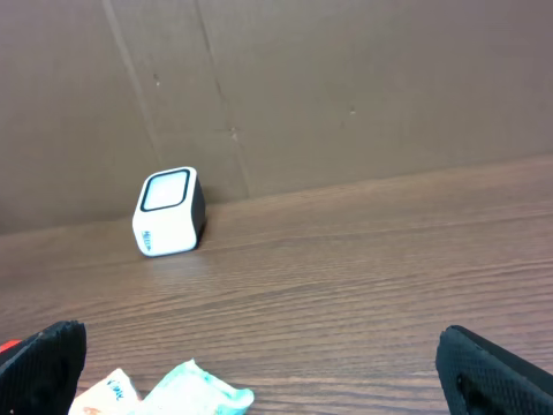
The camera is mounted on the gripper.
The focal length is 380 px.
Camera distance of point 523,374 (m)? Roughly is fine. About 0.07 metres.
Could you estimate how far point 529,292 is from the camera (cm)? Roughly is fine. About 33 centimetres.
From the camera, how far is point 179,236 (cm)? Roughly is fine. About 52 centimetres.
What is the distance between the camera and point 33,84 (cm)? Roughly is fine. About 63 centimetres.
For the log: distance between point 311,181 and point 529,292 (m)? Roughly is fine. About 0.36 metres.
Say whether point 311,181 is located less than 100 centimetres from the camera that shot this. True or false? True.
